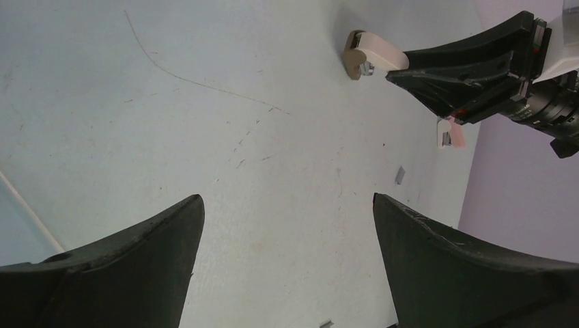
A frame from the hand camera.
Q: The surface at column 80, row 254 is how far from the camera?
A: I'd say 75 millimetres.
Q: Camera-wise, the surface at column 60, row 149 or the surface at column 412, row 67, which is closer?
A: That would be the surface at column 60, row 149.
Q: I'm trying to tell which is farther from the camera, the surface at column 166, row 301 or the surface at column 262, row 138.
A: The surface at column 262, row 138, it's more distant.
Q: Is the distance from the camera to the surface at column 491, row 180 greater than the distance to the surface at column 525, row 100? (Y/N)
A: Y
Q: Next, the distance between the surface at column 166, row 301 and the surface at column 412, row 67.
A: The distance is about 326 millimetres.
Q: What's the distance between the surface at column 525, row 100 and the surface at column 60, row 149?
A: About 349 millimetres.
